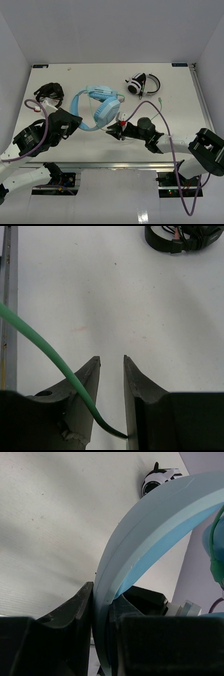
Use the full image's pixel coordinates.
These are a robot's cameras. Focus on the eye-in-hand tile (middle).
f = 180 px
Could you check if pixel column 85, row 272 is closer to the camera than 0.28 metres? True or false?
false
Is the gap between the camera and pixel column 143, row 238 smaller than 0.3 metres? True or false?
false
delta depth pixel column 183, row 252 vs pixel column 23, row 286?
0.074 metres
How far away does pixel column 72, row 301 sit from the point where this was shot?
0.348 metres
Find the depth of pixel column 54, row 393.
0.075 metres
Say the depth of pixel column 191, row 359.
0.286 metres
